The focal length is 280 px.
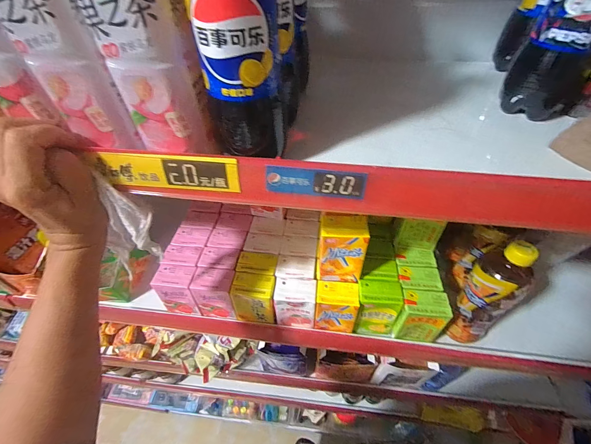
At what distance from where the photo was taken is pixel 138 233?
0.869 feet

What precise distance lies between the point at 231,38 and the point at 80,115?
14.3 cm

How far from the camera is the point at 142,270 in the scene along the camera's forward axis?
0.576m

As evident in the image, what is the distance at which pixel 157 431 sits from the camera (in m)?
1.185

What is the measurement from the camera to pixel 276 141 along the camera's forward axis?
0.801ft

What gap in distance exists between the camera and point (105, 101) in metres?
0.220

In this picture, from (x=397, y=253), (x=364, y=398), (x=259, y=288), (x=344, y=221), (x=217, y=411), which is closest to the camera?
(x=344, y=221)

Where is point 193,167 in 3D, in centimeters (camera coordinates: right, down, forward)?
(-8.5, -4.5, 23.7)

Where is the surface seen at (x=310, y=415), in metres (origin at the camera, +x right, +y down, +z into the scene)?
(0.057, 0.724, 1.064)

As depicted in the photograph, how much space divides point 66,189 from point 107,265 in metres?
0.337

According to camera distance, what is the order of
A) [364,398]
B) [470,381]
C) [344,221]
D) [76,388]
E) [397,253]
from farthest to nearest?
1. [364,398]
2. [470,381]
3. [397,253]
4. [344,221]
5. [76,388]

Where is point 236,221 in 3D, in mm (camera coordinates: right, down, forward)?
(-112, 0, 538)

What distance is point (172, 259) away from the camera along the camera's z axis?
0.481 meters

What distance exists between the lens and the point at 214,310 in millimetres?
493

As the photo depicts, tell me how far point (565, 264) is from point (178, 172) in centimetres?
71.5

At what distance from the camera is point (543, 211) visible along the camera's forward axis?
227 millimetres

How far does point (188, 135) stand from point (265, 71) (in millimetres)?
82

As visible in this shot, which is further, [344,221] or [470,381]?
[470,381]

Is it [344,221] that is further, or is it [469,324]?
[469,324]

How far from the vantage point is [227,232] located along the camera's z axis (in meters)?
0.520

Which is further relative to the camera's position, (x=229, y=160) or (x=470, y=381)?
(x=470, y=381)

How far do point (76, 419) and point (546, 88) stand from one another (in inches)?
21.49

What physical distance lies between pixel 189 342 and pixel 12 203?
0.586 metres
